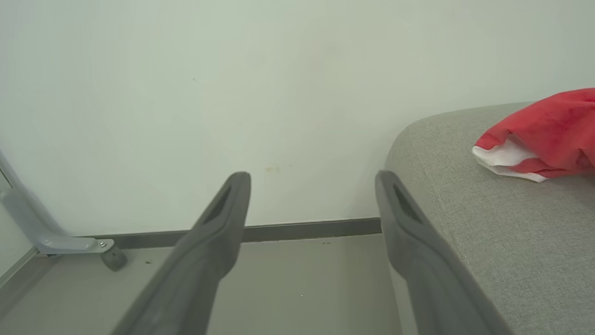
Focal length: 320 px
For pixel [575, 166] versus the seat at [557, 277], the deeper object is pixel [575, 166].
Between pixel [357, 47] and pixel [96, 158], the greater distance from the camera belongs to pixel [96, 158].
In this photo, of pixel [479, 250] and pixel [373, 36], the more distant one is pixel [373, 36].
From the viewpoint of this photo, pixel [526, 248] is 24.6 cm away.
In camera coordinates, pixel [354, 215] has a depth of 73.0 cm.
As the crow flies, pixel [575, 166] to the seat at [557, 277] is 11.4 cm.
Going straight from pixel [354, 215] to pixel [479, 250] covers 46.4 cm.
